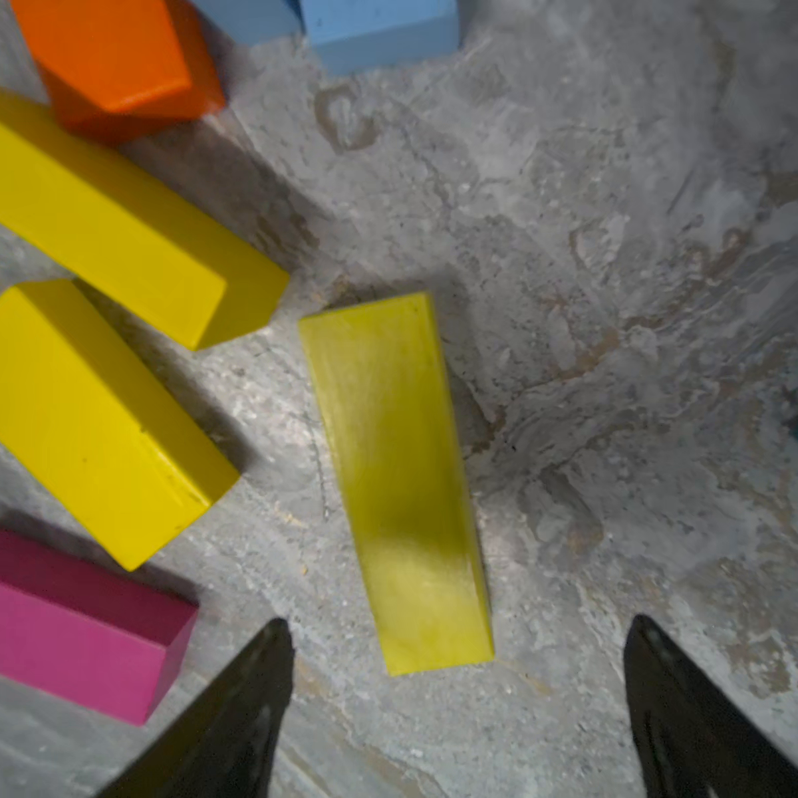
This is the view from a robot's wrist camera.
The lateral correction needed for the long yellow block at pixel (378, 370) is to the left.
In my own camera frame, to point at the long yellow block at pixel (378, 370) I have to go up.
In this image, the magenta block at pixel (27, 613) sits on the gripper's left.
As far as I can tell, the magenta block at pixel (27, 613) is 0.12 m from the camera.
The gripper's remaining advance to be level with the long yellow block at pixel (378, 370) is 0.03 m.
